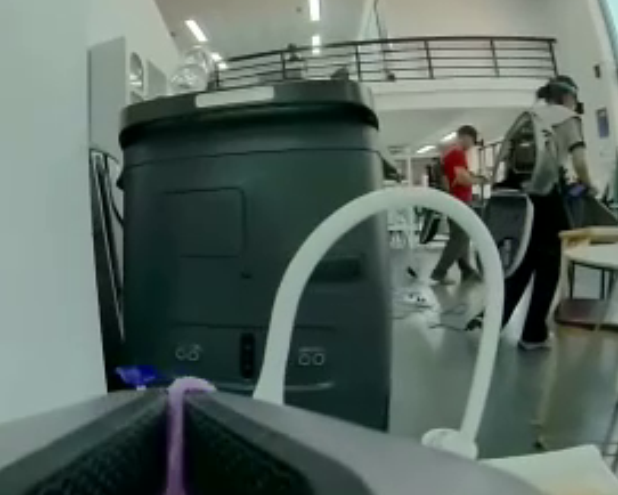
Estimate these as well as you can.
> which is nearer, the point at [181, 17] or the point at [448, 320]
It's the point at [448, 320].
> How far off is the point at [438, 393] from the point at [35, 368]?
Close to 1.75 m.
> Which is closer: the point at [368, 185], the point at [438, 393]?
The point at [368, 185] is the nearer one.
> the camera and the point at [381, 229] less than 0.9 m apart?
yes
